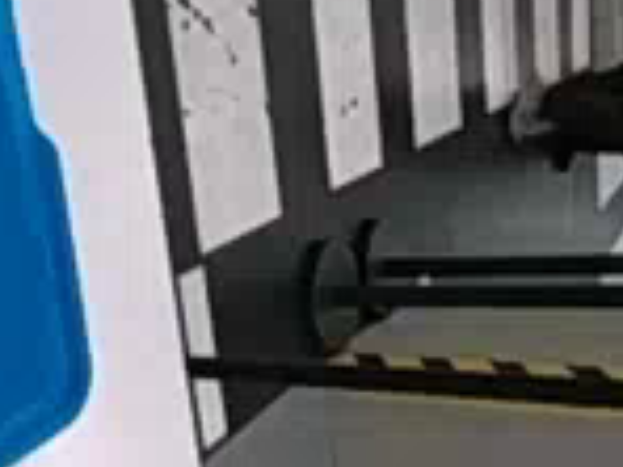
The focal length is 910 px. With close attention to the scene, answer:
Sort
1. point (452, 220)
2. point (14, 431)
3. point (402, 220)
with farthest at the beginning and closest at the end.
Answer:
1. point (452, 220)
2. point (402, 220)
3. point (14, 431)

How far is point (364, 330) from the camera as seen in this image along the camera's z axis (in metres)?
2.822

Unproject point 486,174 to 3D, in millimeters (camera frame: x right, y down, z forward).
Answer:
(721, -239, 4148)

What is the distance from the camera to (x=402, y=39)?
318.8 centimetres

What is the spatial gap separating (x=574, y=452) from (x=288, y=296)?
0.812 meters

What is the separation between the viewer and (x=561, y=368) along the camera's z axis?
2431 mm

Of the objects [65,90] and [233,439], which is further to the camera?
[233,439]

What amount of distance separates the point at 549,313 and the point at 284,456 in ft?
3.034

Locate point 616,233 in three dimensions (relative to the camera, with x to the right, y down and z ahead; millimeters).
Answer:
(2201, 29, 7277)

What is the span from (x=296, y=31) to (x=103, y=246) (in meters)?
2.037

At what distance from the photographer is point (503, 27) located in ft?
14.279

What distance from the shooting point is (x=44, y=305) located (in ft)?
1.203

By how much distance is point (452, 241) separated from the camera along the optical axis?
3.712 m

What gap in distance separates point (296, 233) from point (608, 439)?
3.022 feet

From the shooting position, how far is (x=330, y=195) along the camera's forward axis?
267.8cm

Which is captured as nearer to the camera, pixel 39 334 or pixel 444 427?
pixel 39 334

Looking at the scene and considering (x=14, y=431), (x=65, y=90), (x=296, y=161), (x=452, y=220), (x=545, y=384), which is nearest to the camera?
(x=14, y=431)

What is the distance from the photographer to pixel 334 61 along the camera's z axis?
2696mm

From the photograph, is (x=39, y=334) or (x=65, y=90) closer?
(x=39, y=334)

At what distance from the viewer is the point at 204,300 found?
6.688ft

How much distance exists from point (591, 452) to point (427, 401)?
41.6 centimetres

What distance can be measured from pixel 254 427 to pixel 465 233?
6.053ft

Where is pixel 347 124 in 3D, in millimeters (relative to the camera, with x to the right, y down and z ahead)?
(92, -314, 2780)
